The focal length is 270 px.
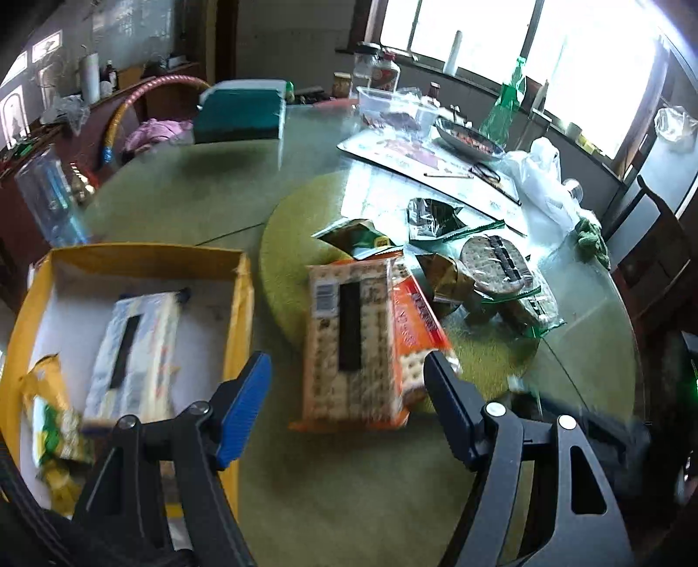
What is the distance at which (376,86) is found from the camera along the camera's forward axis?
56.8 centimetres

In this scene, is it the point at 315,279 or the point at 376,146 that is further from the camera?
the point at 376,146

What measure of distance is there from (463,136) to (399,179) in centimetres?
35.6

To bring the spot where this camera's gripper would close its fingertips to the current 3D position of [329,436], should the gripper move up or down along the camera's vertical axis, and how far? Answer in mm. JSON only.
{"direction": "down", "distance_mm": 75}

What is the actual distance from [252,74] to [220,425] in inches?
73.74

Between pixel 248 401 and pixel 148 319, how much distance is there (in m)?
0.11

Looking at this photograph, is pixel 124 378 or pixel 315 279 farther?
pixel 315 279

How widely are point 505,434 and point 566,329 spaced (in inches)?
12.66

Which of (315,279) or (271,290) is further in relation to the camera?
(271,290)

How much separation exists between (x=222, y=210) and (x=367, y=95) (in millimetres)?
364

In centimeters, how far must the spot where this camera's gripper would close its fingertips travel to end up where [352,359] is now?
2.2

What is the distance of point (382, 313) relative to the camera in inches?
6.38

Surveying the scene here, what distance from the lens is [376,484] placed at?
0.519ft

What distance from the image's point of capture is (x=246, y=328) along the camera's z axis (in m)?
0.17

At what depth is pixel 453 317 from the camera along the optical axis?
0.765 feet

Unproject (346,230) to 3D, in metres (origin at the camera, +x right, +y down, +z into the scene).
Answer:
(0.001, -0.047, 0.215)

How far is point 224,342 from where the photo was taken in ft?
0.56

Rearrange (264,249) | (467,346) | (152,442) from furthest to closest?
(264,249)
(467,346)
(152,442)

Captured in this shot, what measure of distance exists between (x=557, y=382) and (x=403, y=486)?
211 mm

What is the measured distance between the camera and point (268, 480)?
14.9 centimetres

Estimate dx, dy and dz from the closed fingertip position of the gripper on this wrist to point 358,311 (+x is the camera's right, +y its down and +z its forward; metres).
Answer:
(0.008, -0.020, 0.036)

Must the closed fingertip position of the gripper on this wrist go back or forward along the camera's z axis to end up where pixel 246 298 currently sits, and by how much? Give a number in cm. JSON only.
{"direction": "forward", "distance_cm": 3.8}

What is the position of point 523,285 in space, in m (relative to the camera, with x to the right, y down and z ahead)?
(0.169, -0.003, 0.216)

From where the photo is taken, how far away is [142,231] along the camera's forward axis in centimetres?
24.7

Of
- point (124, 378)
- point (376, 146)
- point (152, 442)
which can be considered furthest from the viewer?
point (376, 146)

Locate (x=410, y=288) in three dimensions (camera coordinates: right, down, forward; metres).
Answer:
(0.050, 0.001, 0.204)

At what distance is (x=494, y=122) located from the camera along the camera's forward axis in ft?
1.90
